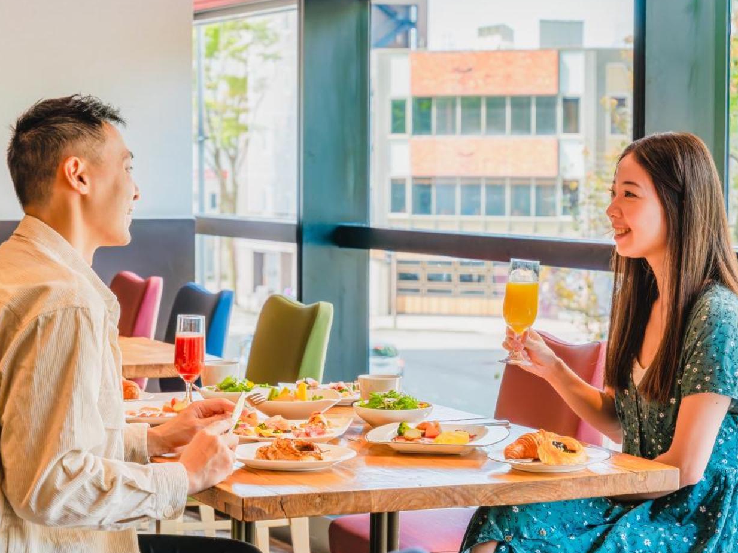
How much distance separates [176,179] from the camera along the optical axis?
6.01 m

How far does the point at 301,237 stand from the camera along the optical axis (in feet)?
17.0

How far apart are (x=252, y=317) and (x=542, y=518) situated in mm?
3702

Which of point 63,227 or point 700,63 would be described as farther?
point 700,63

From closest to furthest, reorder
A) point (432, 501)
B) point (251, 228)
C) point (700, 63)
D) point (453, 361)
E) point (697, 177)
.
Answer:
point (432, 501) → point (697, 177) → point (700, 63) → point (453, 361) → point (251, 228)

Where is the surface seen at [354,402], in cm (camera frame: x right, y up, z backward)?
(-3, -28, -290)

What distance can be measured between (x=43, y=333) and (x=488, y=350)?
9.24 feet

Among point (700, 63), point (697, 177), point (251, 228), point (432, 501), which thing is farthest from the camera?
point (251, 228)

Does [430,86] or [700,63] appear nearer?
[700,63]

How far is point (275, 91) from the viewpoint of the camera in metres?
5.87

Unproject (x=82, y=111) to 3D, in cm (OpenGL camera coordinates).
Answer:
(-51, 29, -235)

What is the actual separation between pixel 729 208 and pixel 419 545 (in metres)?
1.30

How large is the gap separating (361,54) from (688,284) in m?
2.87

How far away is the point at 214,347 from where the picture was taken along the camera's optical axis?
4.33m

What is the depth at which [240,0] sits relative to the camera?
5.94 m

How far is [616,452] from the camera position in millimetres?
2489

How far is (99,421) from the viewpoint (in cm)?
206

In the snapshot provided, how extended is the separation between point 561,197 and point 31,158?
7.42 ft

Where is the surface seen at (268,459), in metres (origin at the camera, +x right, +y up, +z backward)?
(-0.17, -0.31, -2.25)

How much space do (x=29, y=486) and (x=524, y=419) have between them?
1523 mm

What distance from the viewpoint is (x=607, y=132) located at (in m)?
4.04

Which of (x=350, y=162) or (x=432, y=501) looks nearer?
(x=432, y=501)

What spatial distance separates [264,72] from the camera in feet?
19.6
